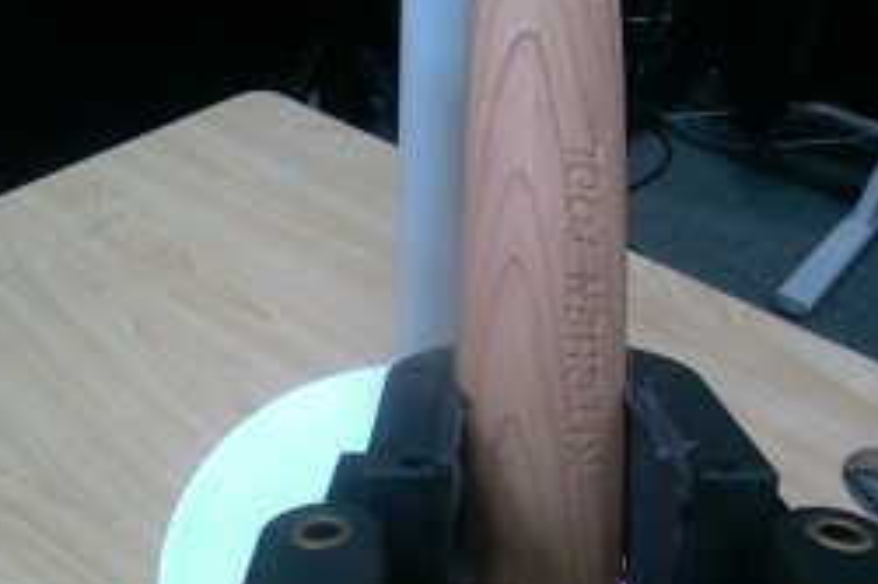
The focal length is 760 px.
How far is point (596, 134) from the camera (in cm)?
9.3
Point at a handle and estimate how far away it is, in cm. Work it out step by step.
Pixel: (543, 344)
Edge pixels: (456, 374), (624, 374)
Apparent span = 624 - 456 = 168 px
Physical span ≈ 2.1 cm
Distance from the camera = focal length · physical span / apparent span = 760 · 2.1 / 168 = 9.5 cm
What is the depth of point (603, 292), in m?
0.093
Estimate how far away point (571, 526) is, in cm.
9.0
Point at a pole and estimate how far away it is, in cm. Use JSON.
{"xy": [428, 155], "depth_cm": 30.1}
